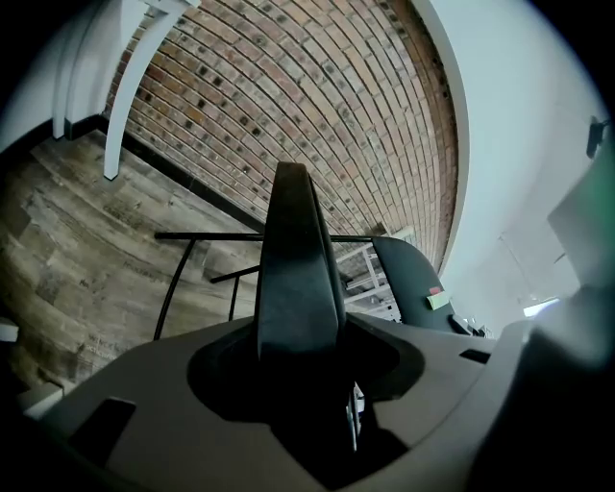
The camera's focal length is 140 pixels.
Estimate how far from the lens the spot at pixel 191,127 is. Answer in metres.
0.426
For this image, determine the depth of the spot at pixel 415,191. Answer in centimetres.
82.3
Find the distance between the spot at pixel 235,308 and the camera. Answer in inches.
23.1
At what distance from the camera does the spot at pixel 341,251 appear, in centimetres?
124.9
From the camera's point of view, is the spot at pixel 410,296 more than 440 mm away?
Nope.
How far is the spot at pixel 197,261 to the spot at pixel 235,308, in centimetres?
27.0
